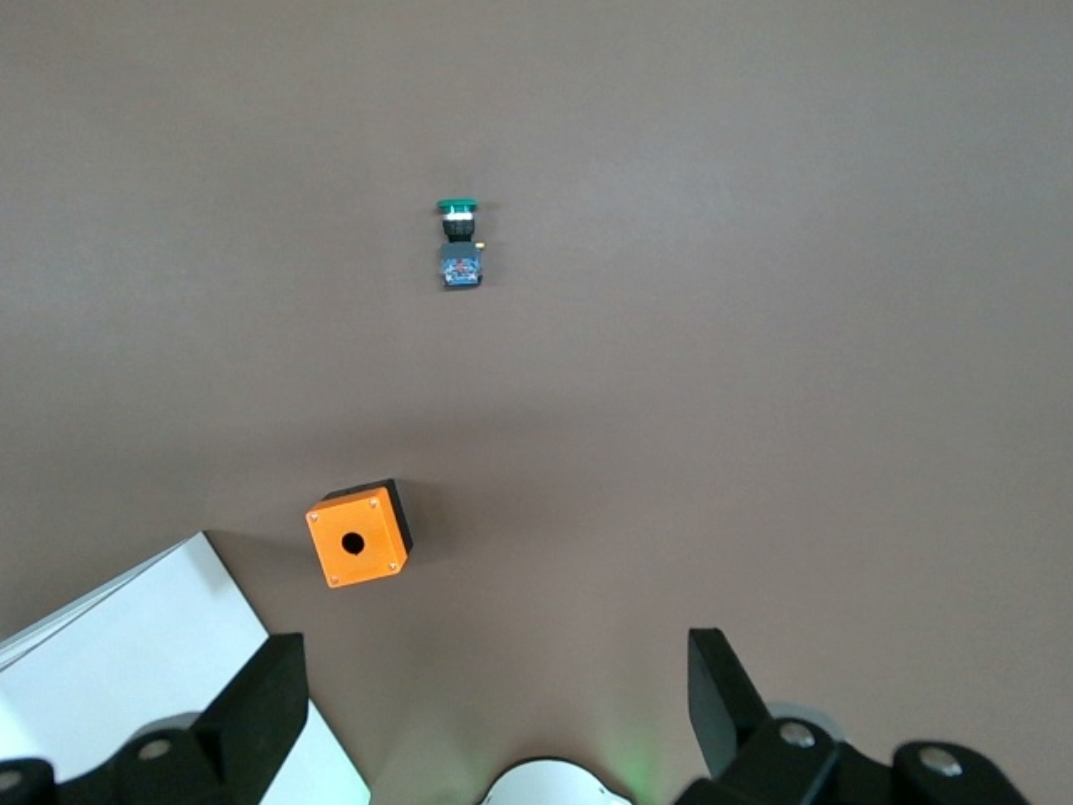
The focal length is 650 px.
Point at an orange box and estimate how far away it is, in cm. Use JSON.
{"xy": [359, 529], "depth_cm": 60.3}
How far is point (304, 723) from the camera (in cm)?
15.0
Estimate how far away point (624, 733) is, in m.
0.703
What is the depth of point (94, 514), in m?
0.670
